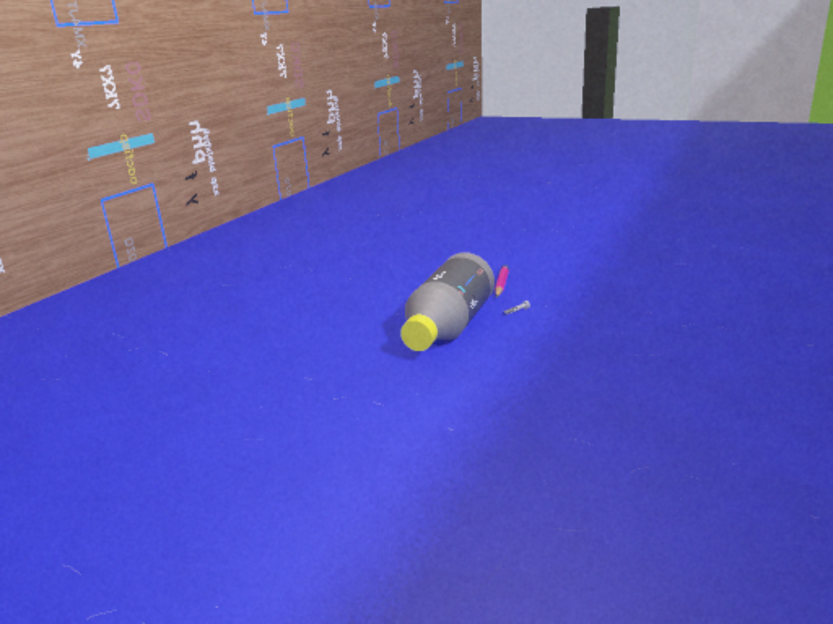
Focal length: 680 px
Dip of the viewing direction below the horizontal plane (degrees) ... 24°
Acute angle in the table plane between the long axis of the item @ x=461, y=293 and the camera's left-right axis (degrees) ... 67°
